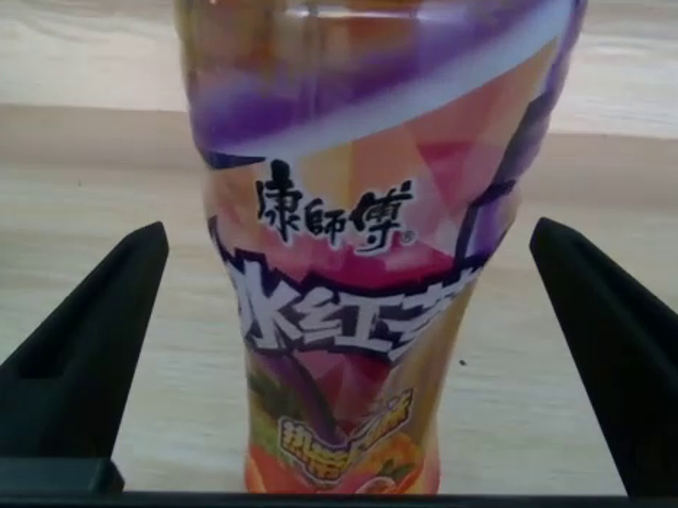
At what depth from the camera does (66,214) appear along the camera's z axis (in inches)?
13.00

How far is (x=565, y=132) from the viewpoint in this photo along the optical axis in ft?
1.398

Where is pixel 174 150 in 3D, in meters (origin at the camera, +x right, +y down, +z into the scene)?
(-0.142, -0.090, 0.411)

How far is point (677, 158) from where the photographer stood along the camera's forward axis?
388 mm

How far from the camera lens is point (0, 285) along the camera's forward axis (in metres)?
0.271

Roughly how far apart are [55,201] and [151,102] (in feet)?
0.600

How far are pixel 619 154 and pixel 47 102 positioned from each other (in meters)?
0.551

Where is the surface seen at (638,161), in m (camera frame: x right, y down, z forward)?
(0.233, -0.072, 0.383)

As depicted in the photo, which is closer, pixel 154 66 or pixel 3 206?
pixel 3 206

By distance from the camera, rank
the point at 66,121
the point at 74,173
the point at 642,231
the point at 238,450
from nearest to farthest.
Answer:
the point at 238,450, the point at 642,231, the point at 74,173, the point at 66,121

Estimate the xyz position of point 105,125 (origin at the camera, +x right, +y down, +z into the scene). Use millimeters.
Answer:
(-226, -125, 455)

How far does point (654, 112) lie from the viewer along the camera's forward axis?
408 millimetres

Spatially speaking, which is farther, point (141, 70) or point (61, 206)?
point (141, 70)

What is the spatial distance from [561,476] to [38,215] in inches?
13.68

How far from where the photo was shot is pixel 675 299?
0.262 metres

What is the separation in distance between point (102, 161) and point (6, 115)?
0.580 ft

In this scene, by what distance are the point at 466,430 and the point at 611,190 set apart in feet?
0.779

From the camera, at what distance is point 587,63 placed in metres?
0.392

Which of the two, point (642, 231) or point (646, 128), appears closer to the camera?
point (642, 231)

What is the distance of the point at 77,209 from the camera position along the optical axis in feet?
1.100

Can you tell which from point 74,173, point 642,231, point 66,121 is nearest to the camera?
point 642,231

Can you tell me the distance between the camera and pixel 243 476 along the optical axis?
182 mm

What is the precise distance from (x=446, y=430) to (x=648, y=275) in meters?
0.164
